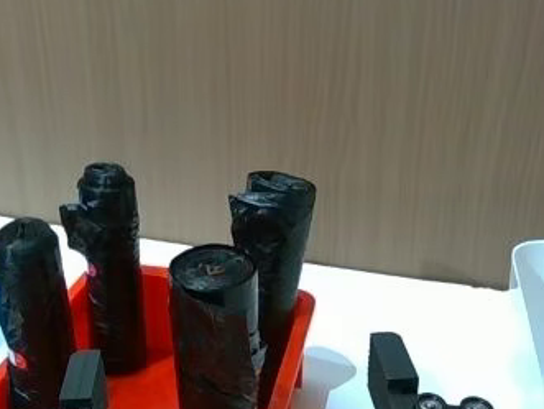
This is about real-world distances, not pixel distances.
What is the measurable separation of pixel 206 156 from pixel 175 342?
1.063 ft

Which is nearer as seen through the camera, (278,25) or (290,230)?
(290,230)

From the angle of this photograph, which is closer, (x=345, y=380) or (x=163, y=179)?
(x=345, y=380)

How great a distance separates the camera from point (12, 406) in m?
0.38

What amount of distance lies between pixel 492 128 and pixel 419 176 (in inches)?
2.95

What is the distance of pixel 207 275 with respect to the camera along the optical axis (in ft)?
1.06

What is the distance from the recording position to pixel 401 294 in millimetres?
617

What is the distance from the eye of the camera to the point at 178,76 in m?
0.61

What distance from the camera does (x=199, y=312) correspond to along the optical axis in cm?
31.4

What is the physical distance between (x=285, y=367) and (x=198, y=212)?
0.29m

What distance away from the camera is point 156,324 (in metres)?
0.51

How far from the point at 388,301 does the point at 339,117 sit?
17.3 centimetres

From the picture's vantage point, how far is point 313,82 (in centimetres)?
58.2

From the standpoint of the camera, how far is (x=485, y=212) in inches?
23.52

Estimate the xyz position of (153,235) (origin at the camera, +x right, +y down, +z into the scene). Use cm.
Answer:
(-12.8, 3.3, 69.2)

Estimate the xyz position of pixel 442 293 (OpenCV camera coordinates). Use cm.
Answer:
(15.7, 8.1, 62.1)

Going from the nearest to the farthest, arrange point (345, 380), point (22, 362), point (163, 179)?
point (22, 362) → point (345, 380) → point (163, 179)

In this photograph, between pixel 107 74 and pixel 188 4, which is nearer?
pixel 188 4

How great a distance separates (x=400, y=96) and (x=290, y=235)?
8.39 inches

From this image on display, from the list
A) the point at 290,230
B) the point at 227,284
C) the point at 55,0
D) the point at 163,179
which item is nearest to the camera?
the point at 227,284

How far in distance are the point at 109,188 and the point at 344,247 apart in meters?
0.28

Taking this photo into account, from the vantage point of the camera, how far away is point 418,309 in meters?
0.60

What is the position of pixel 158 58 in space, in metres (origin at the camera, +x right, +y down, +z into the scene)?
(-0.109, -0.140, 0.605)
